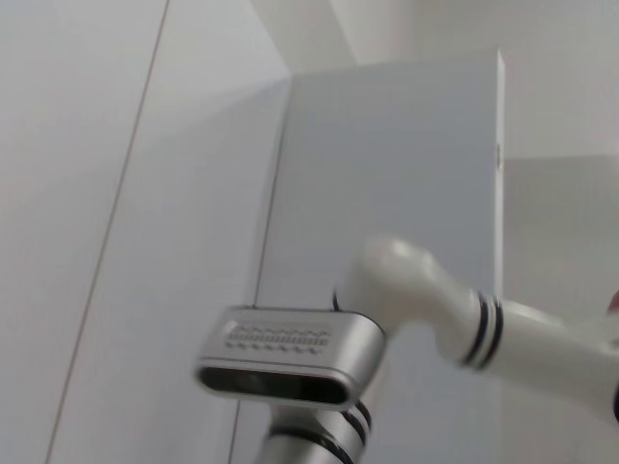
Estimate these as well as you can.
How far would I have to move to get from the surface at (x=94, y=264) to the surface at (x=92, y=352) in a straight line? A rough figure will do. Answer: 94 mm
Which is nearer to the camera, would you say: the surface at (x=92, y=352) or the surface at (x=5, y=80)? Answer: The surface at (x=5, y=80)
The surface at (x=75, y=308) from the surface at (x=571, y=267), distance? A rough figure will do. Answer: 1555 mm
